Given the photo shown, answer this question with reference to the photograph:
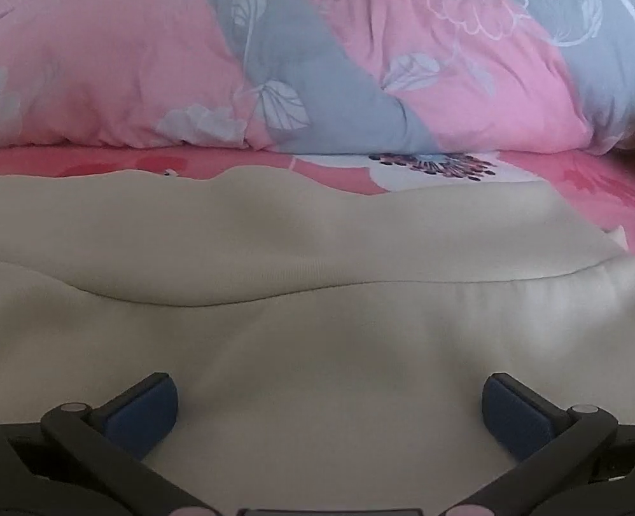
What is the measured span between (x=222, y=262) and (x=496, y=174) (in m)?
0.328

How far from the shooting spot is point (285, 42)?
39.5 centimetres

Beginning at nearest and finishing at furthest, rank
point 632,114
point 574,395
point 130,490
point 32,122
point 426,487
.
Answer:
point 130,490
point 426,487
point 574,395
point 32,122
point 632,114

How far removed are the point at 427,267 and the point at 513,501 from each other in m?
0.123

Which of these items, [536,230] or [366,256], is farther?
[536,230]

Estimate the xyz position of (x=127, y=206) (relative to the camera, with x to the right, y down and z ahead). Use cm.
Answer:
(-8.5, -2.3, 20.1)

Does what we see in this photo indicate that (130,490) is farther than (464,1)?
No

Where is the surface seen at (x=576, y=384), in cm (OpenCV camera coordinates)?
(9.0, 4.4, 14.4)

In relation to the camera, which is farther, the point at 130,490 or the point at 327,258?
the point at 327,258

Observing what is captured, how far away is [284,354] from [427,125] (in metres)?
0.336

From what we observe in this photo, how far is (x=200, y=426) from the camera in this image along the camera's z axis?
126mm

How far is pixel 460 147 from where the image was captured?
0.444 meters

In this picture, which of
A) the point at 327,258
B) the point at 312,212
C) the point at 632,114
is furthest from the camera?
the point at 632,114

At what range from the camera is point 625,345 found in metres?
0.153

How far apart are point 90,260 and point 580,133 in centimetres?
52.3

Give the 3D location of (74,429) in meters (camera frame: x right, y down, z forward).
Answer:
(-0.046, 0.032, 0.078)

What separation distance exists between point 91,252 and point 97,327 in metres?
0.037

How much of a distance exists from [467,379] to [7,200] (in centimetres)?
22.1

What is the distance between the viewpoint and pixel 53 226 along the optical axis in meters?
0.183

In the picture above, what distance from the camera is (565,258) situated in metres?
0.192

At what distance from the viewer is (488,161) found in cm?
45.0

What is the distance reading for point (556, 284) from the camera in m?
0.179

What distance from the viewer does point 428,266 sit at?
0.585 feet
